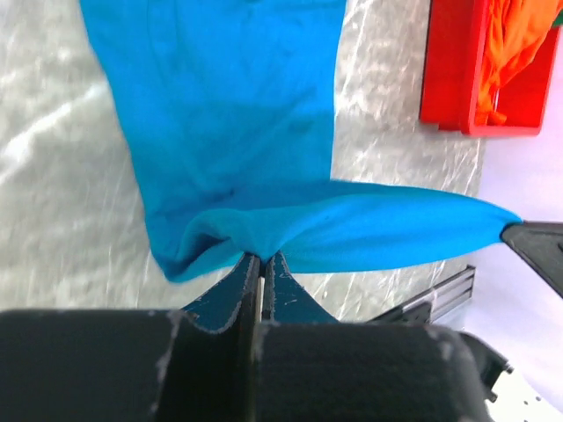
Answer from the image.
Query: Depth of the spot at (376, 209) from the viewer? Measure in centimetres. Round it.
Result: Roughly 19 cm from the viewpoint.
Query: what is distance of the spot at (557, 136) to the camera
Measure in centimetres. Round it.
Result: Roughly 59 cm from the viewpoint.
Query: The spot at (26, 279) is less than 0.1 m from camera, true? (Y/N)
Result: N
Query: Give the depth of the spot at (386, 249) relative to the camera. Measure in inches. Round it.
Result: About 8 in from the camera.
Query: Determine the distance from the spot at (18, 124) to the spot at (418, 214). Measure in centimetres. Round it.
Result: Best guess: 25 cm.
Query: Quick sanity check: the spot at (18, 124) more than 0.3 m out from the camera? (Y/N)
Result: N
